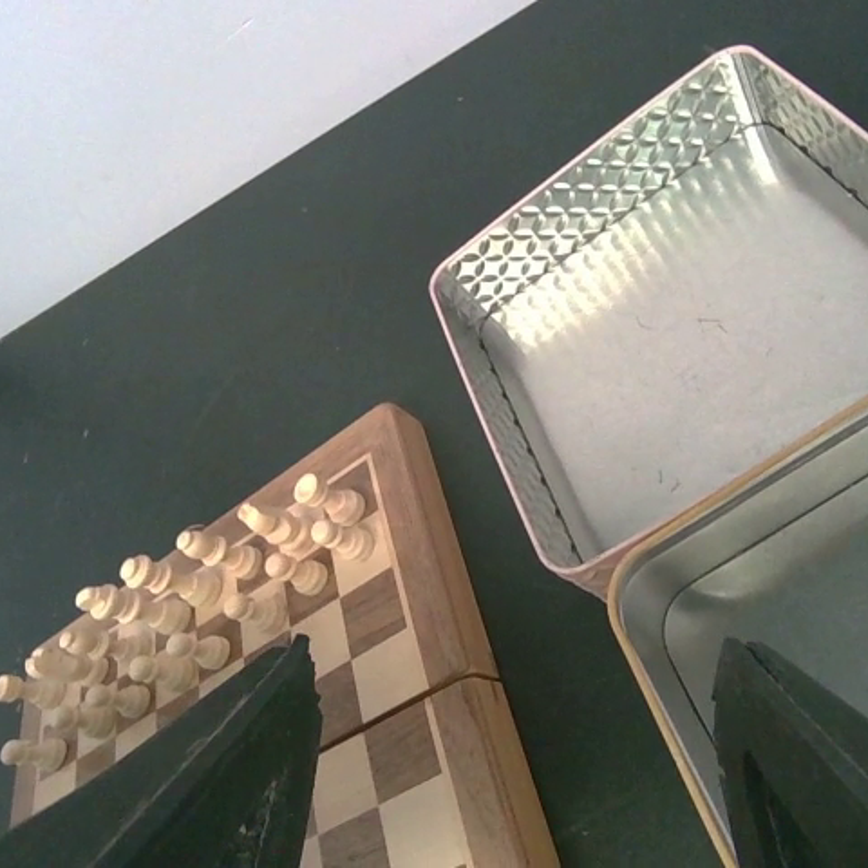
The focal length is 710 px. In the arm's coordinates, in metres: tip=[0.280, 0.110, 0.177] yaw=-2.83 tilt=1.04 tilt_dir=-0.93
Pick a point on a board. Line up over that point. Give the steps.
Board: at (391, 624)
Where the gripper would land: (772, 760)
Gap right in the picture ≈ -0.139 m
Gap up in the picture ≈ 0.054 m
Picture right, in the arm's axes = (cos(yaw), sin(yaw)) = (cos(-2.83), sin(-2.83)) = (-0.952, -0.307)
Picture up, in the arm's axes = (-sin(yaw), cos(yaw)) = (0.307, -0.952)
Move = gap right · picture right + gap up · picture up = -0.139 · (-0.952, -0.307) + 0.054 · (0.307, -0.952) = (0.149, -0.009) m
New position = tip + move = (0.280, 0.110) + (0.149, -0.009) = (0.429, 0.101) m
Length of the move = √(0.149² + (-0.009)²) = 0.149 m
Lined up before moving (within 0.02 m)? 0.149 ≥ 0.02, so no
